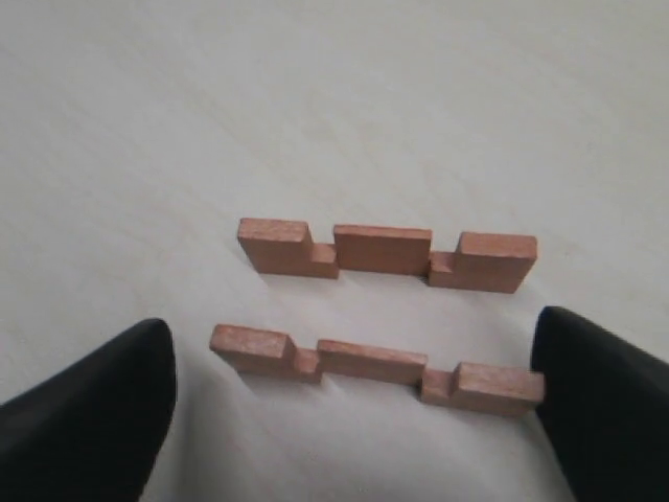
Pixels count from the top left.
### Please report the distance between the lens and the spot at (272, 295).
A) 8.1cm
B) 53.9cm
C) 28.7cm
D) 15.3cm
D

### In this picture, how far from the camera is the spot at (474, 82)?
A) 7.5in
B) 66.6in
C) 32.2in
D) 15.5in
A

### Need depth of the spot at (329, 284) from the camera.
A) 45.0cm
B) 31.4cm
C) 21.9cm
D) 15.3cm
D

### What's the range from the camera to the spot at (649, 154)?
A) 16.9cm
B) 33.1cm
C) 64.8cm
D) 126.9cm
A

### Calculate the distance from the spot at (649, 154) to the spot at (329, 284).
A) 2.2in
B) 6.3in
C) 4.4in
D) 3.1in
C

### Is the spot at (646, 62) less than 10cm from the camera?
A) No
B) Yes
A

